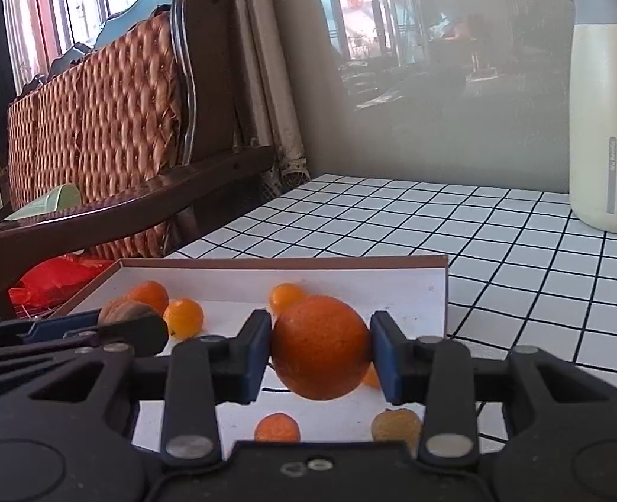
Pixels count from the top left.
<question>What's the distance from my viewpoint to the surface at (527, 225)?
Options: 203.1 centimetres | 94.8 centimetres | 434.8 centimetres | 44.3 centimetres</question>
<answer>44.3 centimetres</answer>
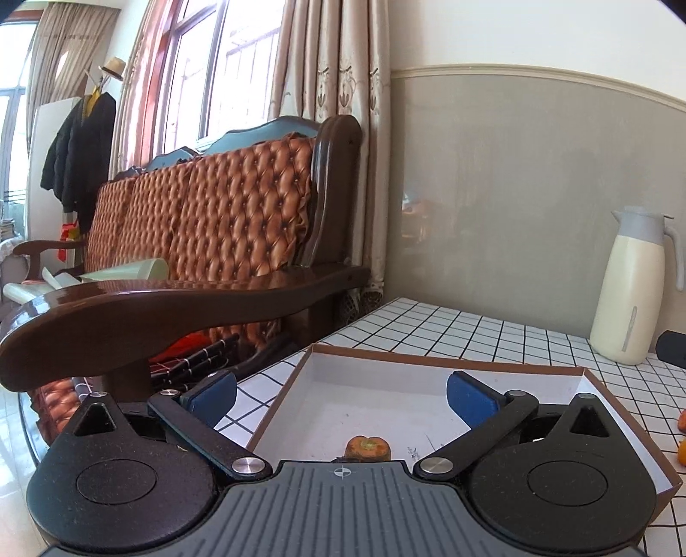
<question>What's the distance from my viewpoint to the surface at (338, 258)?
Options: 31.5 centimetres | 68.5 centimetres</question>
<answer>68.5 centimetres</answer>
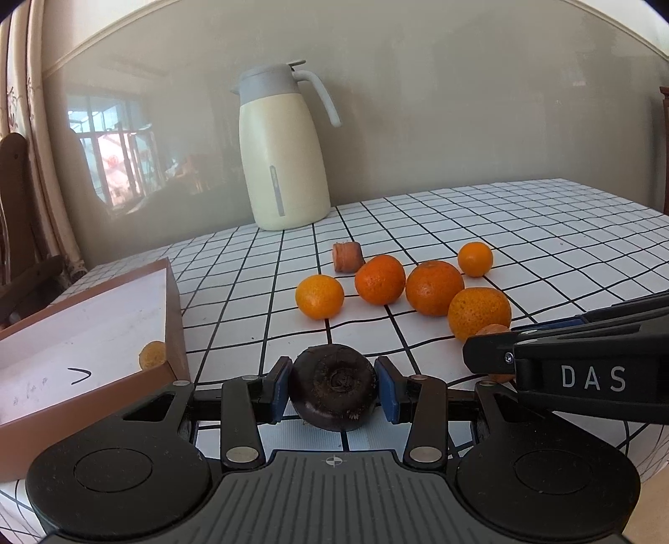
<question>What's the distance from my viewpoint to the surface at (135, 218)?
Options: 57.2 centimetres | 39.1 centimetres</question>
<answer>57.2 centimetres</answer>
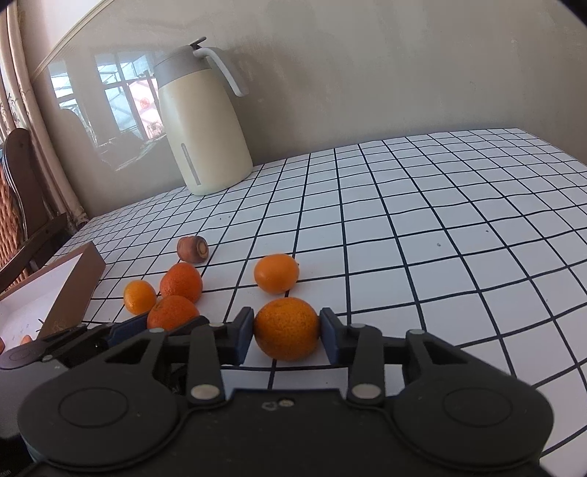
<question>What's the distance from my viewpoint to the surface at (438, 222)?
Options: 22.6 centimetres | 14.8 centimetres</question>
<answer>22.6 centimetres</answer>
